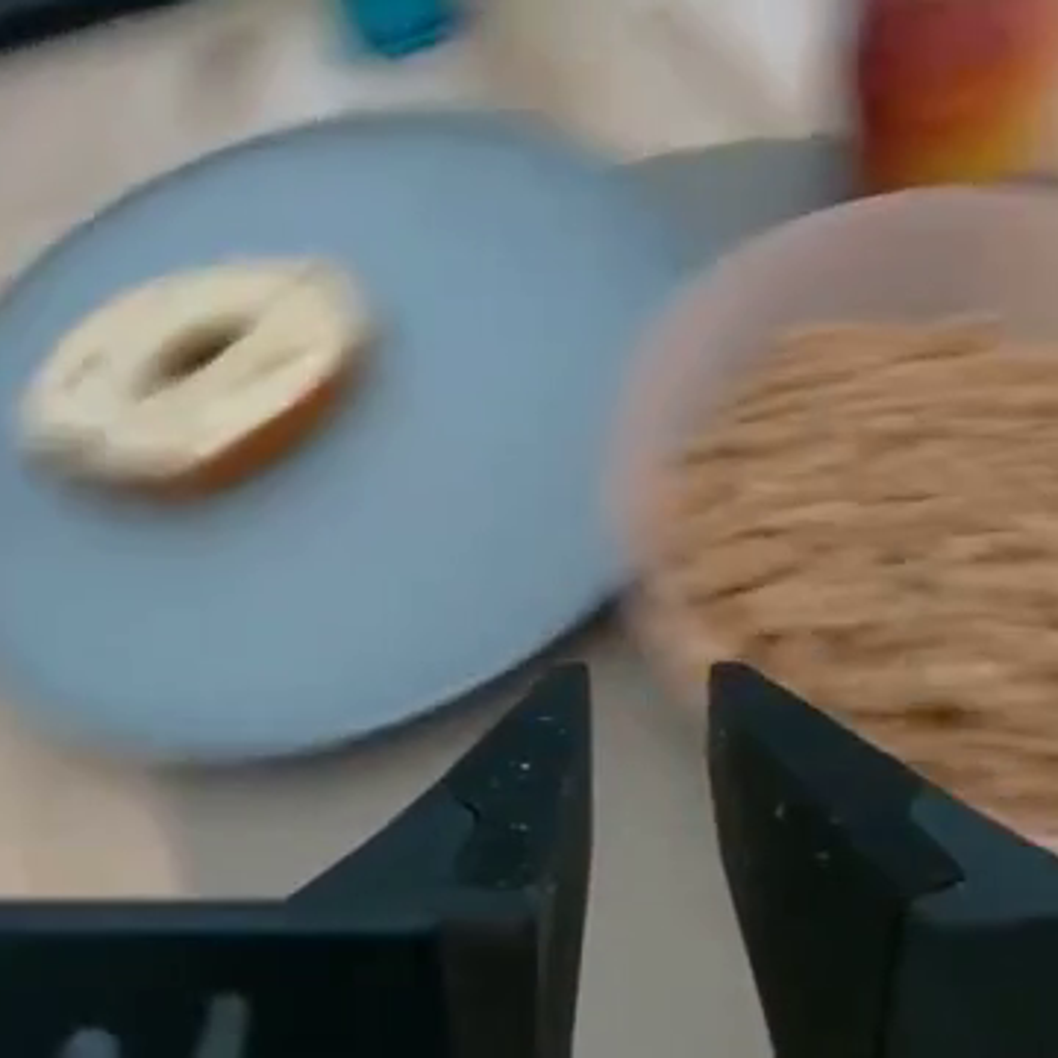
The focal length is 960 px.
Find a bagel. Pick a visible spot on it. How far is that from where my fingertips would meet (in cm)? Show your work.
Where the fingertips would meet: at (661, 698), depth ≈ 10.9 cm
Bagel: at (195, 377), depth ≈ 30.6 cm
Forward = object depth − fingertip depth = 30.6 − 10.9 = 19.7 cm
Right of the fingertips ≈ -13.1 cm
Down from the fingertips ≈ -7.0 cm
Straight-line distance = √(forward² + right² + down²) = √(19.7² + (-13.1)² + (-7.0)²) = 24.7 cm
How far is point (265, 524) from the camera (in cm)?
29.0
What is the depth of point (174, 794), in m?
0.248
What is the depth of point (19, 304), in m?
0.350
